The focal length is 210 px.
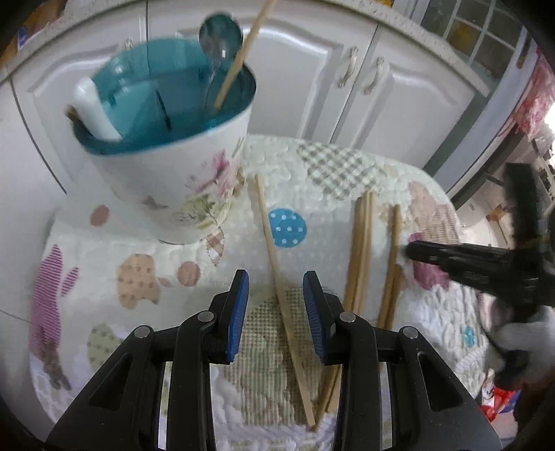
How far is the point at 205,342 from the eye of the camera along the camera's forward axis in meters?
0.070

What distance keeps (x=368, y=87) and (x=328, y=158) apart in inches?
12.06

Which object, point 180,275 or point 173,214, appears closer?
point 173,214

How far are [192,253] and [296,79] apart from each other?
0.404m

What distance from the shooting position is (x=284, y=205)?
0.699 feet

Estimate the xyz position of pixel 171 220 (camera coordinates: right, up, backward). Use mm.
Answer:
(-70, 4, -134)

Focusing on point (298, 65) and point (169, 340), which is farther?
point (298, 65)

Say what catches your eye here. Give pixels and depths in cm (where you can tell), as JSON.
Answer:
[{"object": "white handle", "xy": [95, 111]}, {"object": "metal spoon", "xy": [220, 38]}, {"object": "chopstick", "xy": [243, 56], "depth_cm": 10.8}, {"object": "floral white utensil holder", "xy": [167, 180], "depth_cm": 9.7}]

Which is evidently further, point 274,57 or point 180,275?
point 274,57

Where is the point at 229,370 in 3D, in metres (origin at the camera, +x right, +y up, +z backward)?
(-0.033, -0.105, -0.128)

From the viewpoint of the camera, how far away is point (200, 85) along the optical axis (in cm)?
13.6

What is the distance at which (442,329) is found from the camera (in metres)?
0.165

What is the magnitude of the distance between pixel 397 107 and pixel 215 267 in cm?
58.0

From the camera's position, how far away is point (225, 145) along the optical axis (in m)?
0.105

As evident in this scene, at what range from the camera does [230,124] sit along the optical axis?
95 millimetres

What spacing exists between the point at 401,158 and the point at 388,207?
52.9 cm

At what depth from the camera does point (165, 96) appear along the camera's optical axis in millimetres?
135

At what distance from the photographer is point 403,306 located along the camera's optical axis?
0.577ft
